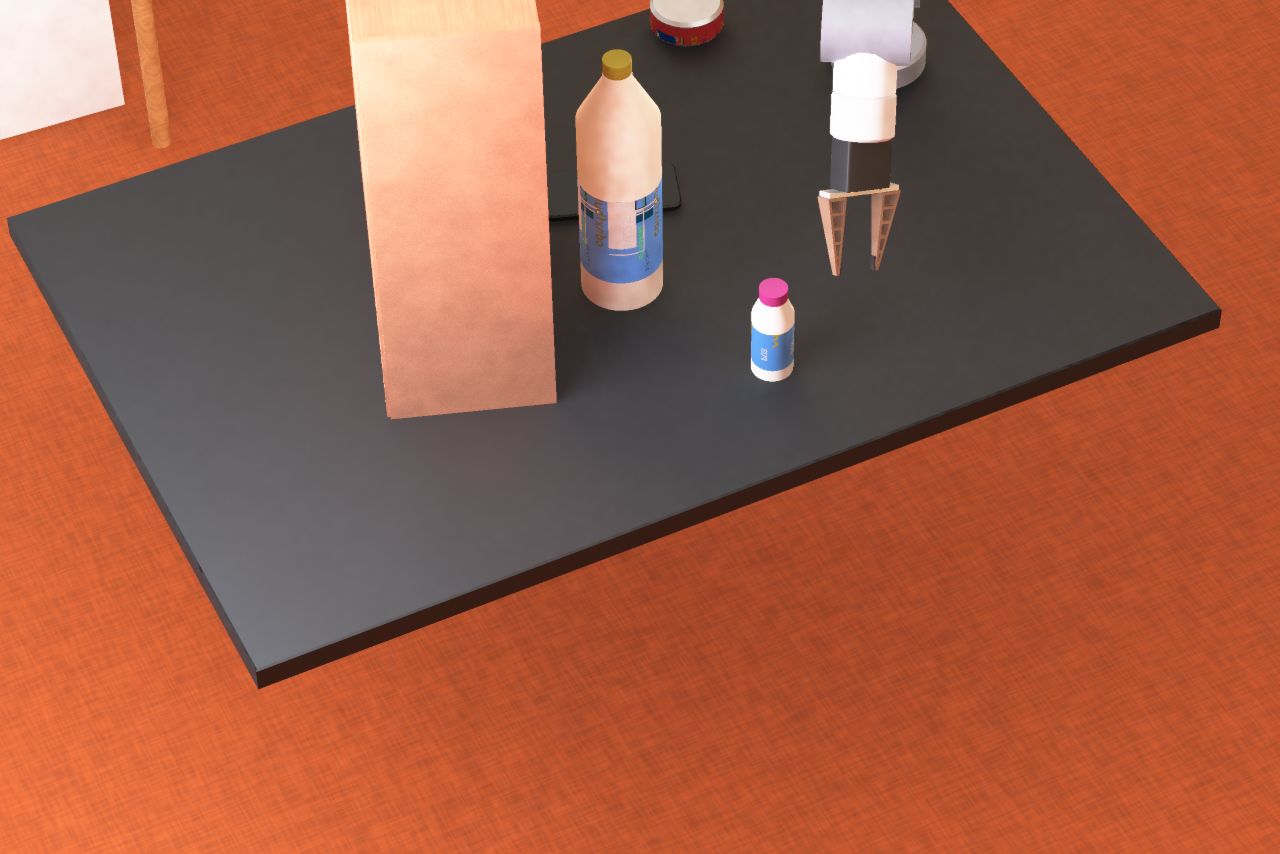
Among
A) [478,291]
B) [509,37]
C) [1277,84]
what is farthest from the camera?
[1277,84]

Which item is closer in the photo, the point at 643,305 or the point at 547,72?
the point at 643,305

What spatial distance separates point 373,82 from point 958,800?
1.377 m

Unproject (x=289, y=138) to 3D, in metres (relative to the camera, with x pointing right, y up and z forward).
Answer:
(-0.393, 0.324, 3.954)

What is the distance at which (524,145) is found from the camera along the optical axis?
133.89 inches

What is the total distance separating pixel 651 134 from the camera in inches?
141.62

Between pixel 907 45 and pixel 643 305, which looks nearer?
pixel 907 45

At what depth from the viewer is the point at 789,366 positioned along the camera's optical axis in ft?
12.051

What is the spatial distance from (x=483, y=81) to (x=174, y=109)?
6.289 feet

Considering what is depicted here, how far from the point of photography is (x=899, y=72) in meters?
3.977

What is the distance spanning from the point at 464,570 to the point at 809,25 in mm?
918

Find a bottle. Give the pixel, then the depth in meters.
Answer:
(772, 332), 3.625 meters

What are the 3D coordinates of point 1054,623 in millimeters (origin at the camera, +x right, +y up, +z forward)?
(524, -248, 4458)

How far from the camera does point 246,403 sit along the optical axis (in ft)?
12.023

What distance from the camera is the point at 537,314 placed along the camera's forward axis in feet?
11.695

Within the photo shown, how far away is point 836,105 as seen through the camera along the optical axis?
354.4cm

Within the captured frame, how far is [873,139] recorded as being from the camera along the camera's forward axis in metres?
3.538

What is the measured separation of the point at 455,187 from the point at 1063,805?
4.199ft
